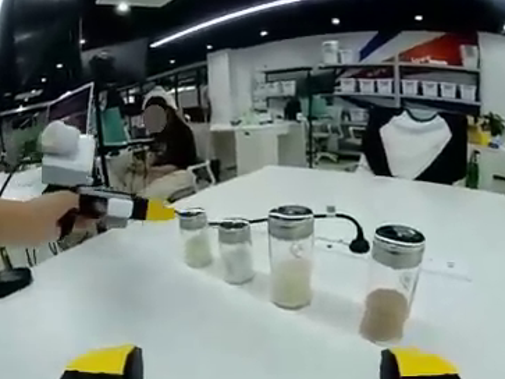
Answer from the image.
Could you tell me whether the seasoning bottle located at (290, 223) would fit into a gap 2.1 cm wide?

No

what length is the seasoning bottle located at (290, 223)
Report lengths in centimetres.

13.1 cm

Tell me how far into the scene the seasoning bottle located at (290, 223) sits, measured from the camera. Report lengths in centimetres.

32.7 cm

